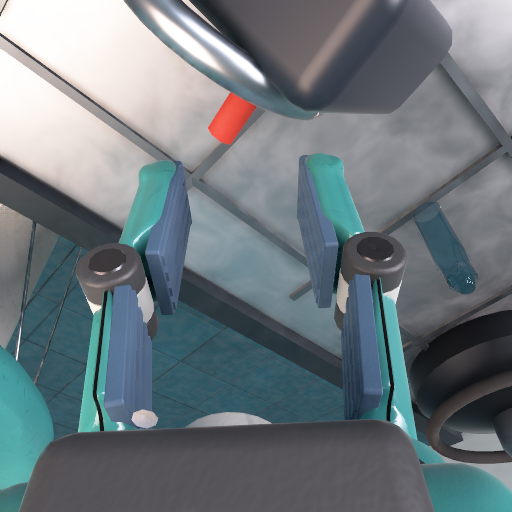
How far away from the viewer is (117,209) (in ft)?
1.350

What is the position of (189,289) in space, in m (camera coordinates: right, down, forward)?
(-0.071, 0.036, 0.465)

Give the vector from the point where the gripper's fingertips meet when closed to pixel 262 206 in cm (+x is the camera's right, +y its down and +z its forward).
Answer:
(1.0, -3.4, 27.9)

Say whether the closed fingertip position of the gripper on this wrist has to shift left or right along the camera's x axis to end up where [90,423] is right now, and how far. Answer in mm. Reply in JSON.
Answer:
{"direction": "left", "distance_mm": 26}

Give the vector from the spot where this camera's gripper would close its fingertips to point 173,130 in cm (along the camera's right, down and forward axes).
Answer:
(-6.4, -9.1, 22.5)

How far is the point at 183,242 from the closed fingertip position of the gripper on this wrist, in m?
0.021

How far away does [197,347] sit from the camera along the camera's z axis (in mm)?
1958

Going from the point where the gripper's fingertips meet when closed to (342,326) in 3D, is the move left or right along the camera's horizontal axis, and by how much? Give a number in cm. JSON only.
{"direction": "right", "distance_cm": 2.7}

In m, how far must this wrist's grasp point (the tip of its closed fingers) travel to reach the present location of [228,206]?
0.274

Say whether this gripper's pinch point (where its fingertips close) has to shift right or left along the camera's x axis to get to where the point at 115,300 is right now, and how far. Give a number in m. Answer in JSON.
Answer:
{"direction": "left", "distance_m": 0.026}

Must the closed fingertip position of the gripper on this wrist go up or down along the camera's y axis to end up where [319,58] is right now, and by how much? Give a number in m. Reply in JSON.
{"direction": "up", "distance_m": 0.031}

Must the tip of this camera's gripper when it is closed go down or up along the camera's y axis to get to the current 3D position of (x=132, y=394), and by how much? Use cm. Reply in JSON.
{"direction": "down", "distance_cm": 3.8}

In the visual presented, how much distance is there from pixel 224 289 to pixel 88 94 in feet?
0.791

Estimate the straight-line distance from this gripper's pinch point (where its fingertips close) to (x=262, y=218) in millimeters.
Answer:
290

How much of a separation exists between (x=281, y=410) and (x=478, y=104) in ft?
7.291

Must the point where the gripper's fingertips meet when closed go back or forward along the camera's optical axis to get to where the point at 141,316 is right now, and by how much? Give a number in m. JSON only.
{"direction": "back", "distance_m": 0.033}

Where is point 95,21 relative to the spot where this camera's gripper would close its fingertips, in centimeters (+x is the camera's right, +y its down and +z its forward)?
(-10.8, -15.1, 16.9)

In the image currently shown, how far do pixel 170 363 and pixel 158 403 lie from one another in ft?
1.209

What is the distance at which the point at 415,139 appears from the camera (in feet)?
1.225

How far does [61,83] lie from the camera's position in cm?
32.7
